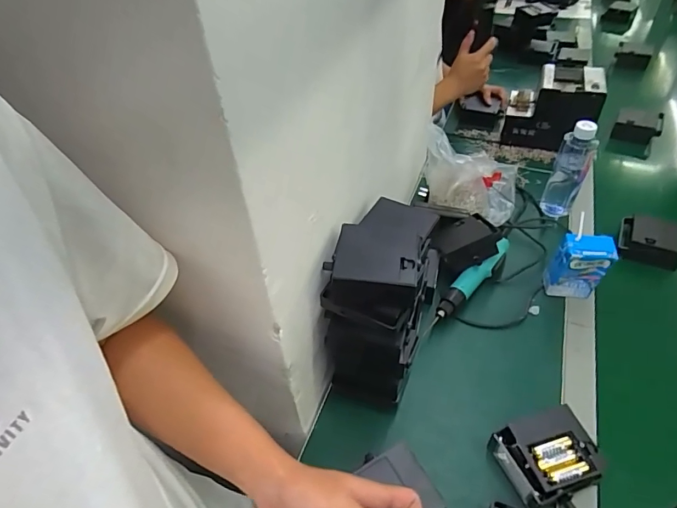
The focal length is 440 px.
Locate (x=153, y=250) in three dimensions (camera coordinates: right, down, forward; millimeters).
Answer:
(-145, -3, 342)

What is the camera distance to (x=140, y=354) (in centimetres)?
37.8

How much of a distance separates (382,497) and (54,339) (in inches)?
10.78

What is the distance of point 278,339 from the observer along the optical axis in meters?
0.427

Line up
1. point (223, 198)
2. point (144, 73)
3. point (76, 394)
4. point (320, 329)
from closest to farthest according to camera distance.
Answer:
point (76, 394) → point (144, 73) → point (223, 198) → point (320, 329)

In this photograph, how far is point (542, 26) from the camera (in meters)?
1.449

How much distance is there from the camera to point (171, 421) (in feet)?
1.189

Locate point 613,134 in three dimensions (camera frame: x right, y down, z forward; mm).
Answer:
(663, -288, 1064)

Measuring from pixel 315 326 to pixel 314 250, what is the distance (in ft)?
0.354

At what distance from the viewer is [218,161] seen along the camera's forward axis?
0.294 m

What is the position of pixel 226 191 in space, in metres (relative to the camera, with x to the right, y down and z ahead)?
(-0.079, -0.045, 0.310)

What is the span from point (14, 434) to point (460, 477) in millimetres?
495

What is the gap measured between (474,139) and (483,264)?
0.495 m

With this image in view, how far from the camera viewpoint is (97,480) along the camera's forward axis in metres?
0.236

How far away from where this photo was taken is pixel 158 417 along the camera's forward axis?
36.1 cm

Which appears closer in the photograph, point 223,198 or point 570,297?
point 223,198

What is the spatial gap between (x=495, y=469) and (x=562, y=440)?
3.49 inches

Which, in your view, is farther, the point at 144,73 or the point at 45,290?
the point at 144,73

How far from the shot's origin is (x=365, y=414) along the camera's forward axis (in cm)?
58.1

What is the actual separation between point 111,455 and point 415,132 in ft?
2.277

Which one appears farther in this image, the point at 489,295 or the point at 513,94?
the point at 513,94

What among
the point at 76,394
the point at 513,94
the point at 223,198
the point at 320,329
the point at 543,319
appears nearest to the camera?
the point at 76,394

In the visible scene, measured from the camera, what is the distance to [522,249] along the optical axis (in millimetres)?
804
